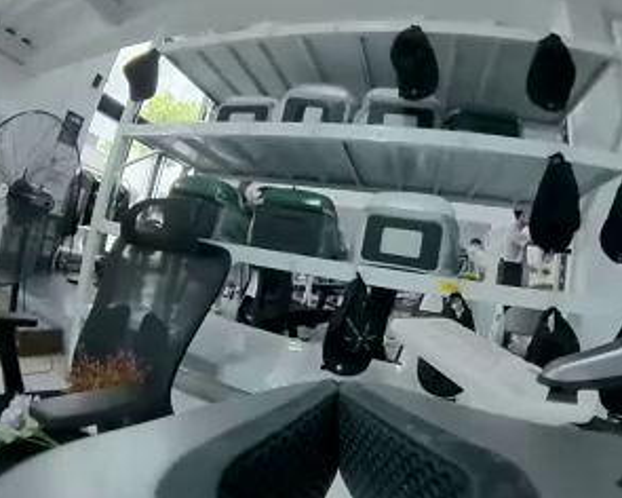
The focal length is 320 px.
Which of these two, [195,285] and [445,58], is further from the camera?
[445,58]

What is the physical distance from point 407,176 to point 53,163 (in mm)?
4362

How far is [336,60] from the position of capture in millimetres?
1188

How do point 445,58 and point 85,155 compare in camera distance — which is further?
point 85,155

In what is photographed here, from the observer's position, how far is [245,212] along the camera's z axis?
123.8 centimetres

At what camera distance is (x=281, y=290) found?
1840 mm

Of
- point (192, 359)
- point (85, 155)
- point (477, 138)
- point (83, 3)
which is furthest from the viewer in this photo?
point (85, 155)

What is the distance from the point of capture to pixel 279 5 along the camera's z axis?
181.0 centimetres

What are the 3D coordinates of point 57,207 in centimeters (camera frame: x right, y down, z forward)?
(-332.1, -50.0, 357.1)

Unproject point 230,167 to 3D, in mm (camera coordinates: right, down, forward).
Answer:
(-420, -421, 1605)

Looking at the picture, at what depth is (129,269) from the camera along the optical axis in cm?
96.0

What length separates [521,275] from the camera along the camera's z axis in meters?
1.135

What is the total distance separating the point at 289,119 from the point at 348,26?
401 millimetres

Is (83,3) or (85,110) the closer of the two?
(83,3)

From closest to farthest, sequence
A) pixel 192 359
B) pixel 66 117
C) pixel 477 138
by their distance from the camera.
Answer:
pixel 477 138, pixel 192 359, pixel 66 117

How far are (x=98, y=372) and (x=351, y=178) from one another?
1.208 m

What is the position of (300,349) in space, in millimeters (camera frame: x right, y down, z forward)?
(-47, 434, 1349)

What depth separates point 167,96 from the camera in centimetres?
451.0

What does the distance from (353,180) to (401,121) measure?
1.537 ft

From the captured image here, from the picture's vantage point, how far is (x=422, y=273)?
875mm

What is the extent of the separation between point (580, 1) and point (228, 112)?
1978 millimetres

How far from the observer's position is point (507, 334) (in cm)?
155.9

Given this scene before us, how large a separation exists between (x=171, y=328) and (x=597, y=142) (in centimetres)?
169.1
